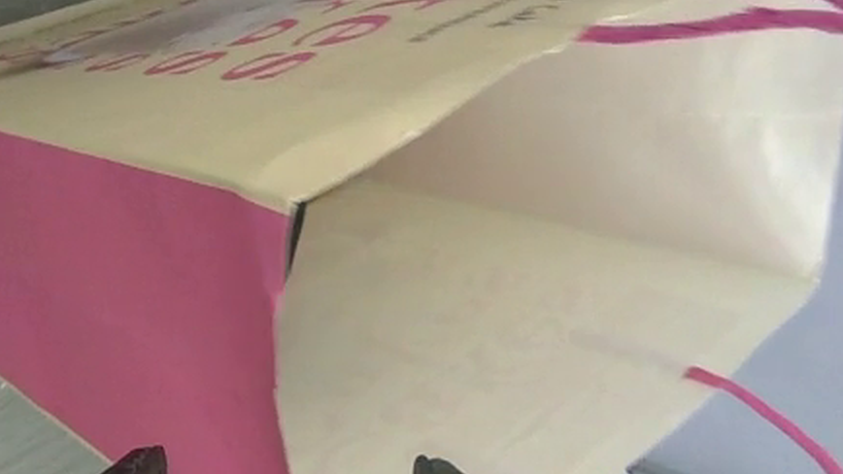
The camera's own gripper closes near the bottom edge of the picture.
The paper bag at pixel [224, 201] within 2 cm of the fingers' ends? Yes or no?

no

